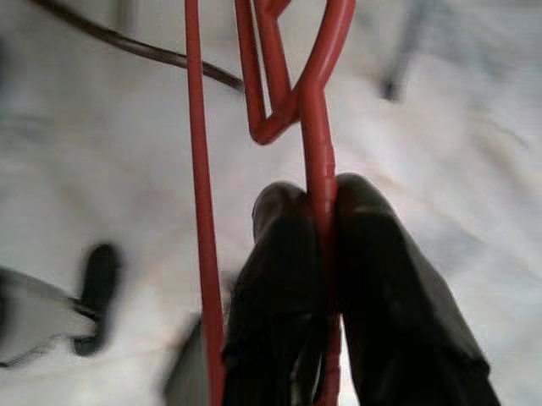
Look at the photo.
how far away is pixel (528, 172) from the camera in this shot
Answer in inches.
27.5 in.
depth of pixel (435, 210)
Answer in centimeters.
64.6 cm.
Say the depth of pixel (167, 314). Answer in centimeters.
57.9 cm.
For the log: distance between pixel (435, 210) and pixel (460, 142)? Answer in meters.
0.163 m.
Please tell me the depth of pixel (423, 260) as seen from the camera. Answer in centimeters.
6.5 cm.
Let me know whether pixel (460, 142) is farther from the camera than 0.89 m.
Nope.
